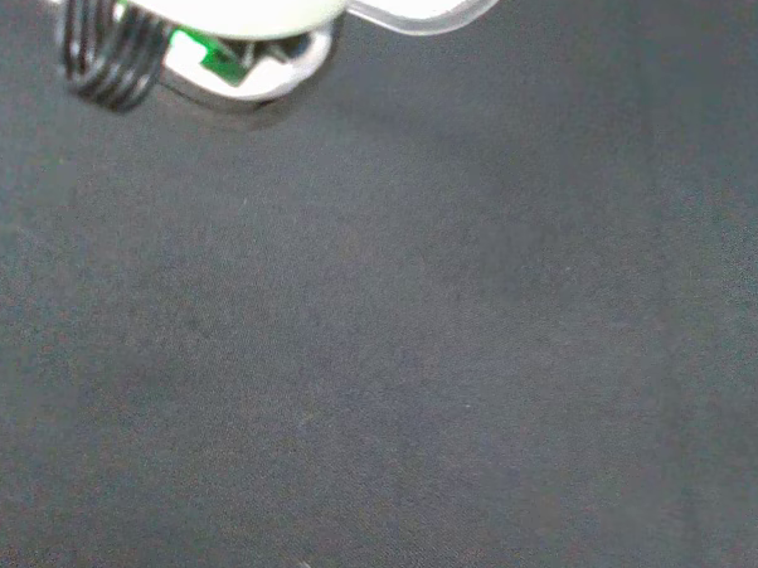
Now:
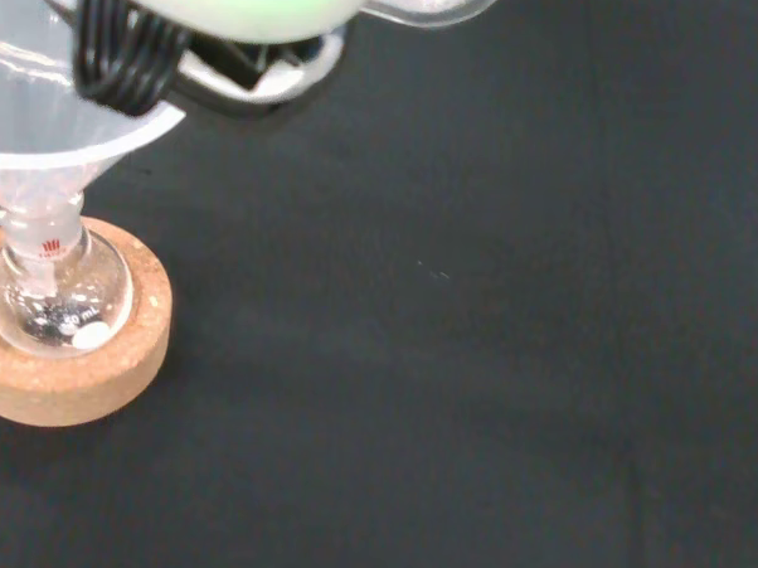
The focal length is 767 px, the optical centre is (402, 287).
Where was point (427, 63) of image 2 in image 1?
[361, 152]
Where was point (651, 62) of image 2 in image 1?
[733, 105]
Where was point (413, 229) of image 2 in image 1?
[306, 490]
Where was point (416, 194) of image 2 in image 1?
[318, 410]
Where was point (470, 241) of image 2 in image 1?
[416, 498]
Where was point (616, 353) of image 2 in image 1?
out of view
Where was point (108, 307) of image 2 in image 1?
out of view
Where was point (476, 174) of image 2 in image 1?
[435, 351]
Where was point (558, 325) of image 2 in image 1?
out of view
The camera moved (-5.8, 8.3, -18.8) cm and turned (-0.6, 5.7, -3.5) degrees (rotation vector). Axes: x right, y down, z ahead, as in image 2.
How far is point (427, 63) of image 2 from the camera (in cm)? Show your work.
Match in image 1: (361, 152)
Lens distortion: small
Corrected for the turn = (361, 152) rotated by (0.6, -5.7, 3.5) degrees = (292, 138)
Parallax in x = 292 − 427 = -135 px
Pixels from centre = 292 − 402 = -110 px
Depth = (focal length × move right − pixels from centre × move ahead) / parallax = (767 × (-5.8) − (-110) × (-18.8)) / (-135) = (-4448.6 − 2068) / (-135) = -6516.6 / (-135) = 48.3 cm
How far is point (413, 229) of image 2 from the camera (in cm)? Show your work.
Match in image 1: (306, 490)
Lens distortion: small
Corrected for the turn = (306, 490) rotated by (0.6, -5.7, 3.5) degrees = (215, 476)
Parallax in y = 476 − 229 = 247 px
Pixels from centre = 476 − 287 = 189 px
Depth = (focal length × move down − pixels from centre × move ahead) / parallax = (767 × 8.3 − 189 × (-18.8)) / 247 = (6366.1 − (-3553.2)) / 247 = 9919.3 / 247 = 40.2 cm
